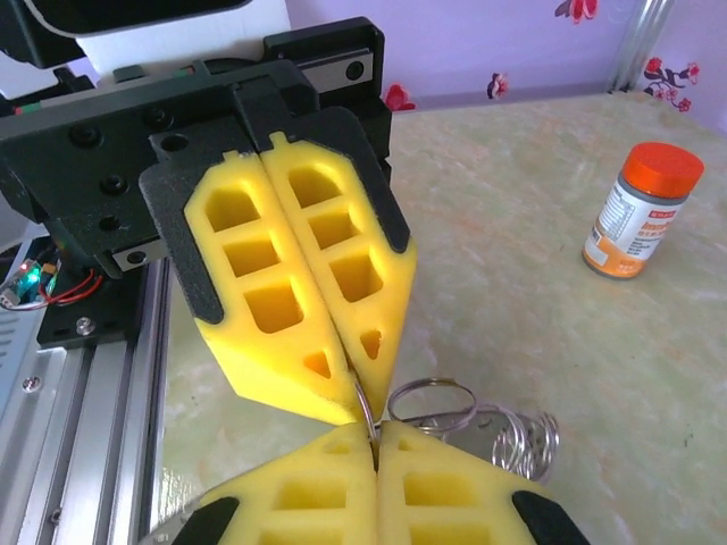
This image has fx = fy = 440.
> which one closer to camera, the spot at (523,90) or the spot at (624,418)?
A. the spot at (523,90)
B. the spot at (624,418)
B
> Report the depth value at the spot at (456,412).
A. 29.9 cm
B. 46.7 cm
A
> Determine whether the spot at (694,344) is positioned at a distance of less than 53 cm from the camera.
A. No
B. Yes
B
> Compute the depth of the spot at (378,469) in camera coordinates.
A. 20.1 cm
B. 10.1 cm
C. 14.2 cm
D. 7.1 cm
D
